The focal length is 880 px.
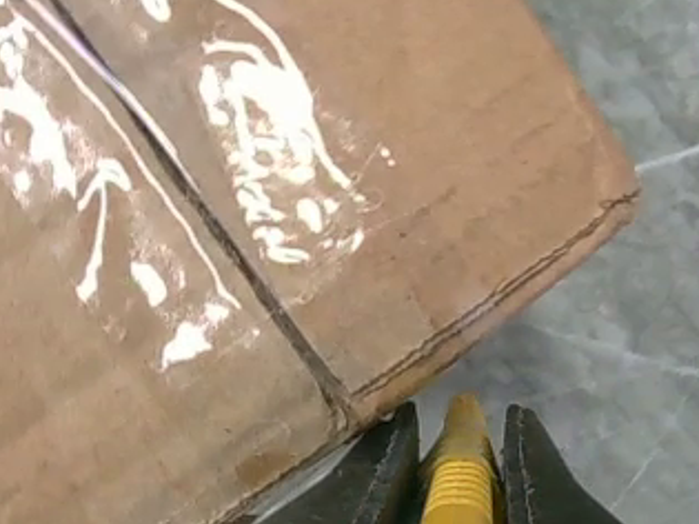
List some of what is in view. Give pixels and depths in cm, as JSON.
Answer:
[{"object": "box", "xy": [98, 169], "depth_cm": 12.0}]

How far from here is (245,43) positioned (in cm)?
12.0

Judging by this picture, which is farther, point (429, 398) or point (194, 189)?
point (429, 398)

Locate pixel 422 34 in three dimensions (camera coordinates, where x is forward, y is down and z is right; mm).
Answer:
(119, -30, 10)

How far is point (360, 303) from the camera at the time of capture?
11.8cm

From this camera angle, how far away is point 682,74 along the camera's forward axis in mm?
327

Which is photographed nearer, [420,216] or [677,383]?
[420,216]

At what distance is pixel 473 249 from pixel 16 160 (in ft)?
0.196

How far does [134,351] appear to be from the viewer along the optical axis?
0.392 feet

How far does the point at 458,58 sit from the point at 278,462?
60mm

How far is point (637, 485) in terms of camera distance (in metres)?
0.322

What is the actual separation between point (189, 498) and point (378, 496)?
3.2 centimetres

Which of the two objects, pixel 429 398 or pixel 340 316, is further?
pixel 429 398

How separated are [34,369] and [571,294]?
9.57 inches

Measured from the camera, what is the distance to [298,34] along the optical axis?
12.0 cm

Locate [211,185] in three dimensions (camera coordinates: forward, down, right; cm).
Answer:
(11.9, -1.0, -1.7)

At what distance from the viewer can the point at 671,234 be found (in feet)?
1.067

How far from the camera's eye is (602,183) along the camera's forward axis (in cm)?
11.6
